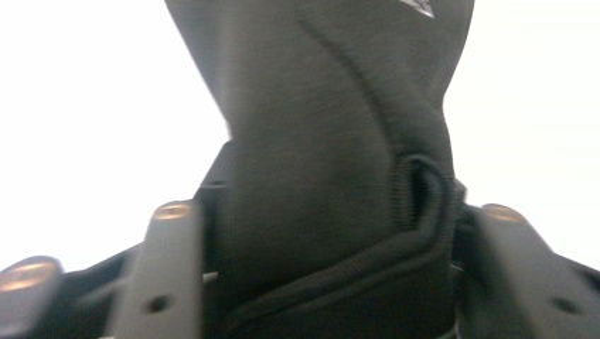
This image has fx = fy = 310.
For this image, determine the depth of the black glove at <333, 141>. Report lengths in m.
I'd say 0.084 m.
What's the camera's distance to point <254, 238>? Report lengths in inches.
Depth: 3.2 in.
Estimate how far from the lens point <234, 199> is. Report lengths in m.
It's roughly 0.082 m from the lens.
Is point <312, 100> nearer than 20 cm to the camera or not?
Yep
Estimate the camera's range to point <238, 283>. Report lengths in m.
I'd say 0.082 m.
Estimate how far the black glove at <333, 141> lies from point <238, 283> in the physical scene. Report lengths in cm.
It comes to 4.6 cm.
